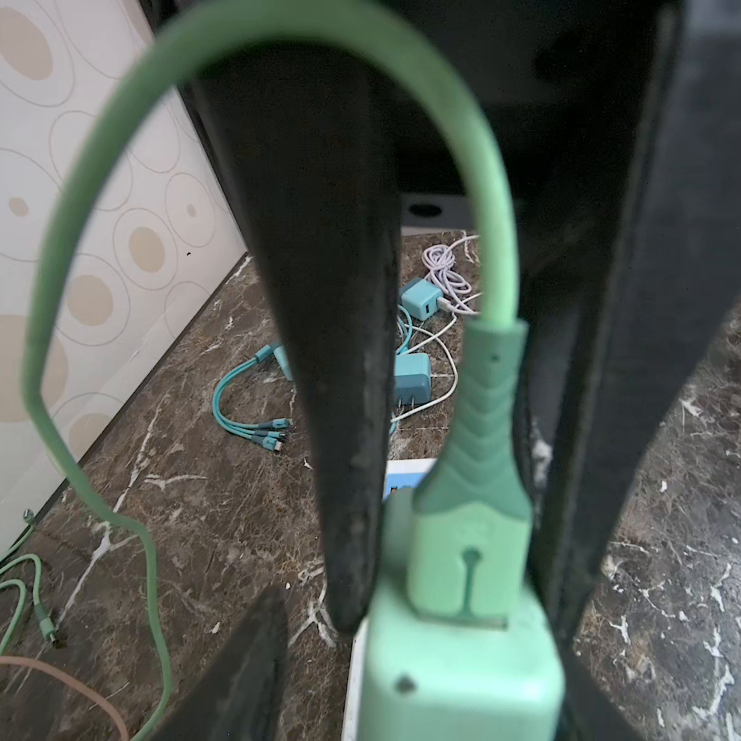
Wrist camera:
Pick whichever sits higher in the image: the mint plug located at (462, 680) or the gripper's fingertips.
The gripper's fingertips

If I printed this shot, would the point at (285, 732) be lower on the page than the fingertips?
Yes

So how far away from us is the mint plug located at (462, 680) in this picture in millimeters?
54 mm

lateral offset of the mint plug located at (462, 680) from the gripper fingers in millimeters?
Right 9 mm

